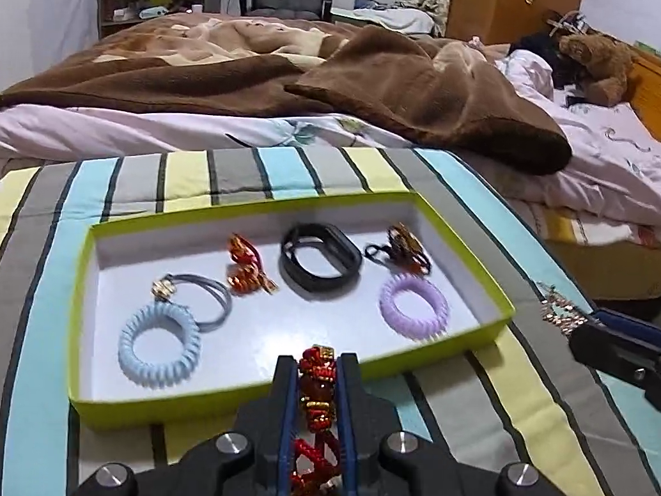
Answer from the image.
The true width of the smooth black wristband at (x=339, y=250) is 0.059 metres.
From the look of it, the striped cloth at (x=542, y=417) is 0.218 metres from the camera.
From the camera's viewpoint, the farther of the brown blanket at (x=432, y=91) and the smooth black wristband at (x=339, y=250) is the brown blanket.
